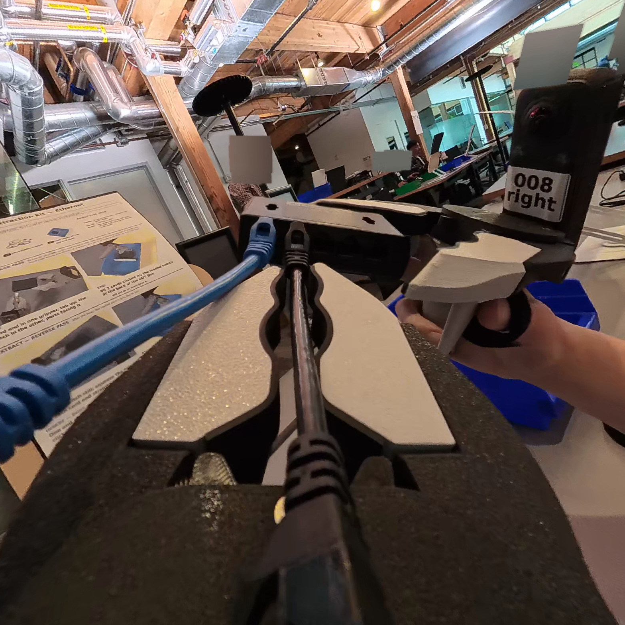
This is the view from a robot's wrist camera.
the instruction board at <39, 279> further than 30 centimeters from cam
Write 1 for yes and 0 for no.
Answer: 1
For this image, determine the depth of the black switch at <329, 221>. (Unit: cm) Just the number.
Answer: 15.8
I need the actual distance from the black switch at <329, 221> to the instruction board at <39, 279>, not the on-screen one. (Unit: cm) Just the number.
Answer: 48.8
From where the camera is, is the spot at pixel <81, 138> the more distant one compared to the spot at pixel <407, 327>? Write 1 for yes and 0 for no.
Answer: 1
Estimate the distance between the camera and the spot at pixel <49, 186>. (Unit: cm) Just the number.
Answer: 325.0
